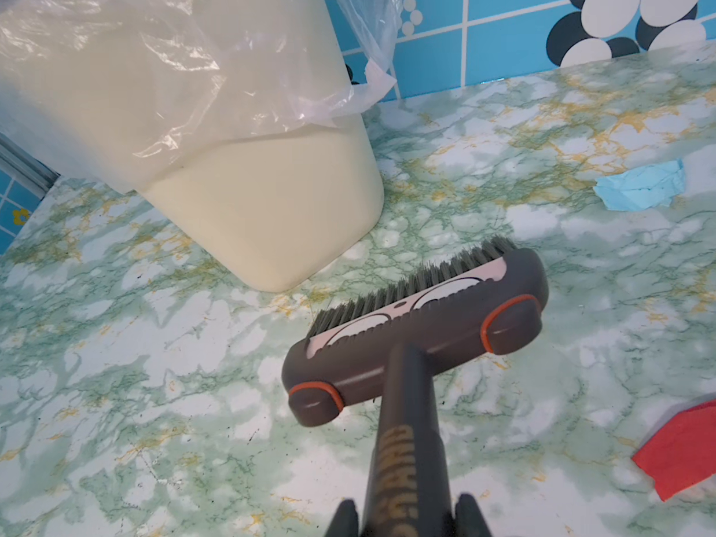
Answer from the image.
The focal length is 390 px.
<question>How much is the width of the light blue scrap at [636, 190], in mm? A rough figure will do. Reply in plain English.</question>
<answer>It's about 36 mm across.</answer>
<question>I need the length of the light blue scrap at [636, 190]. I need it in mm. A rough figure will do. Reply in plain English.</question>
<answer>72 mm, roughly.</answer>
<question>How far does the camera sit from the light blue scrap at [636, 190], in mm? A rough figure will do. Reply in plain English.</question>
<answer>Its depth is about 338 mm.</answer>
